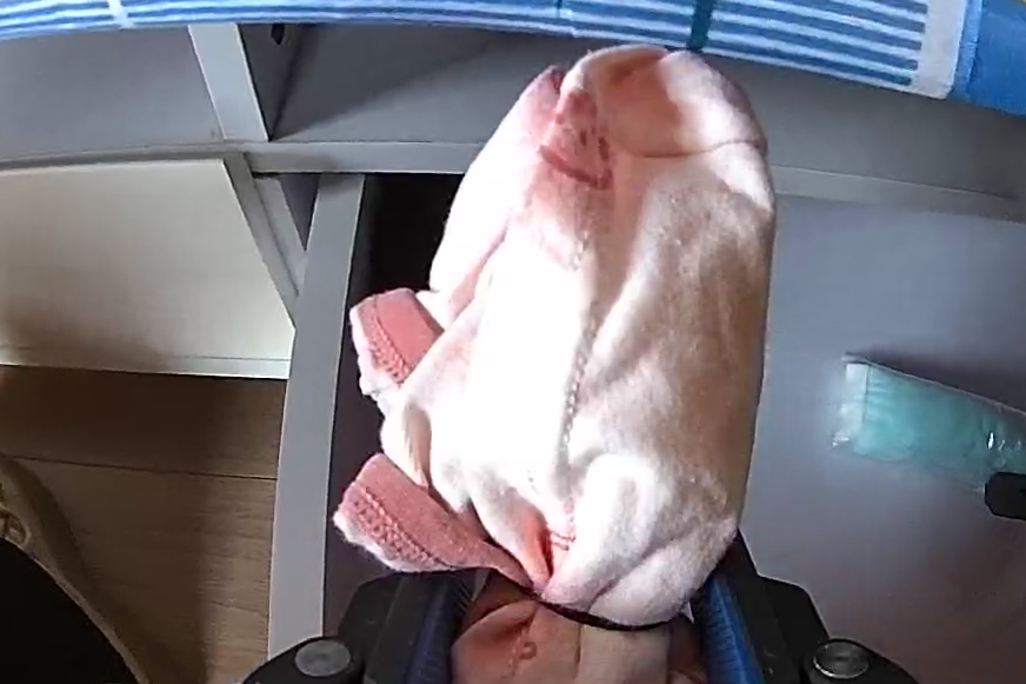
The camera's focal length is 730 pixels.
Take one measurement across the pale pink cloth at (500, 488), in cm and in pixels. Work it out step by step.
True size ≈ 5.4 cm
Edges: (358, 477), (740, 508)
Size in the image = √((740 - 358)² + (508 - 477)²) = 383 px
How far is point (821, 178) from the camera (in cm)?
29.1
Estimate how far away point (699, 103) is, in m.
0.100
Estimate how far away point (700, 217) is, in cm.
9.6
